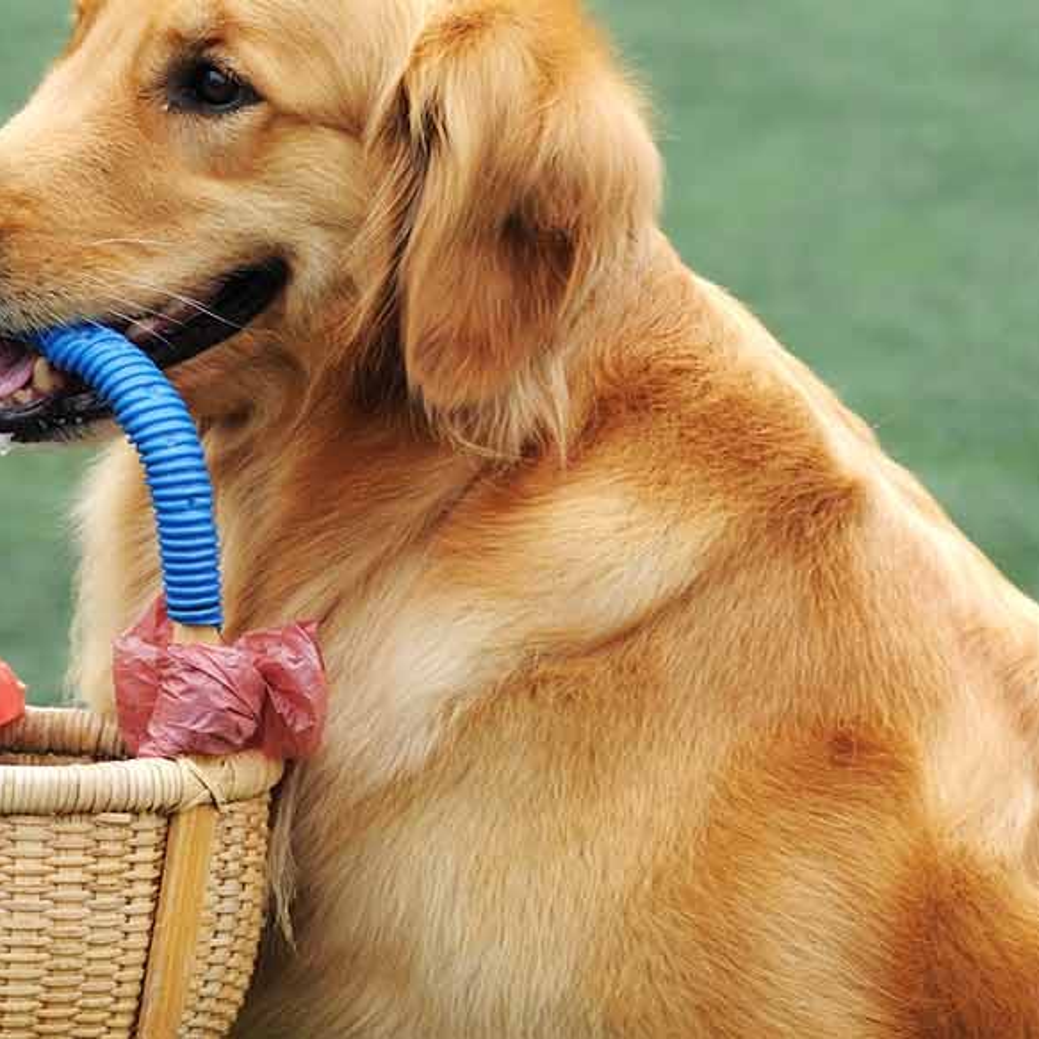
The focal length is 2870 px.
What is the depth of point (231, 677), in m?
2.57
